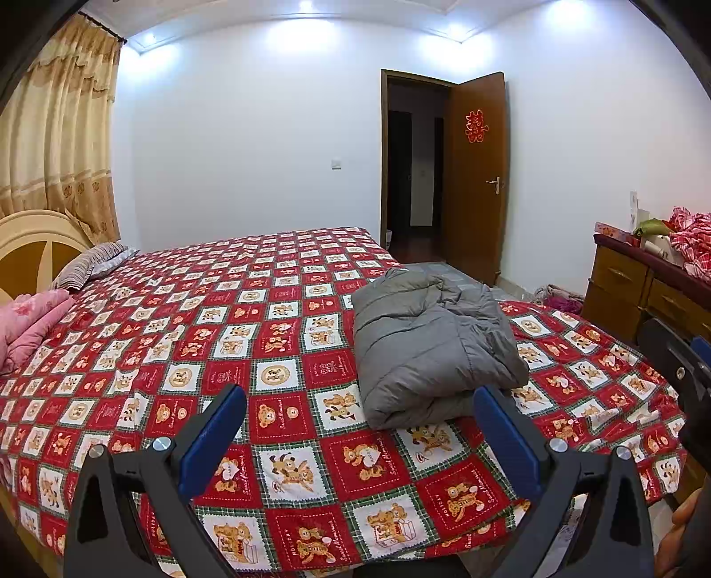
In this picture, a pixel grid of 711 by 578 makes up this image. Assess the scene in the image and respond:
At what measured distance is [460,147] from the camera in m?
2.277

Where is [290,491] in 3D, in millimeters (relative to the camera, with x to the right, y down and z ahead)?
(-83, 223, 269)

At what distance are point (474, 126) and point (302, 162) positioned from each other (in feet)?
5.413

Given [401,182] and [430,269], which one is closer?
[430,269]

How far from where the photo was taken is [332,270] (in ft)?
3.043

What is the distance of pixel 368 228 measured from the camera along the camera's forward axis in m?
2.597

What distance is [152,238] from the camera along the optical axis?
2.043 m

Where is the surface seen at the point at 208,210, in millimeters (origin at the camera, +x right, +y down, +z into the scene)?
(-1374, -877, 2114)

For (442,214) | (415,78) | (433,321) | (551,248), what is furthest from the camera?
(442,214)

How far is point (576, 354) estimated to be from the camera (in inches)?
17.47

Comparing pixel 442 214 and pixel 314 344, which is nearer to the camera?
pixel 314 344

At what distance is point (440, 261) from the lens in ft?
10.196

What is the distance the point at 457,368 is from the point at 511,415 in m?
0.234

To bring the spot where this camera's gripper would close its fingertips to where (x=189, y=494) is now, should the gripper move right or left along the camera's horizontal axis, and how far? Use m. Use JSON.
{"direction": "left", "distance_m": 0.051}

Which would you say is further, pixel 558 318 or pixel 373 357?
pixel 558 318

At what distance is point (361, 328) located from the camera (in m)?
0.452

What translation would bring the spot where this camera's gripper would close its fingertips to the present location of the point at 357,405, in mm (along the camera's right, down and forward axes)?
(-2, 113, 258)

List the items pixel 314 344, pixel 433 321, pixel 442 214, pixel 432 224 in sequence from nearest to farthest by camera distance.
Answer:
1. pixel 433 321
2. pixel 314 344
3. pixel 442 214
4. pixel 432 224

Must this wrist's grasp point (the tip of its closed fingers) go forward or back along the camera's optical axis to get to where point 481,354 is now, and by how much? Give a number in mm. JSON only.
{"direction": "forward", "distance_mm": 178}

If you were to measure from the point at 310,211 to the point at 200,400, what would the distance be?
226.4 centimetres

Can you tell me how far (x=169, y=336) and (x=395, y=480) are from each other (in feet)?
1.883

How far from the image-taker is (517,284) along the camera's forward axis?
6.809ft

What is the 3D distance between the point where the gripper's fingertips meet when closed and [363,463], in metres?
0.245

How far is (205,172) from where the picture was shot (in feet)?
6.459

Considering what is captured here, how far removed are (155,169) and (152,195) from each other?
25.7cm

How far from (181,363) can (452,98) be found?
3.142 metres

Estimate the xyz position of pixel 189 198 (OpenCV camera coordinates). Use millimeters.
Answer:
(-1556, -984, 2017)
